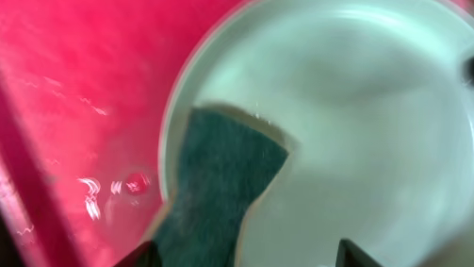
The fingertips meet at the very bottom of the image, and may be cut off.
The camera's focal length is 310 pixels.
The TCP must translate sideways to align with the white plate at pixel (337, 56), by 50 mm right.
Moving straight along its axis, the tool tip reaches the level of the white plate after 106 mm.
The TCP, moving up or down in the tool frame to center on the white plate, needs to go 43 mm up.
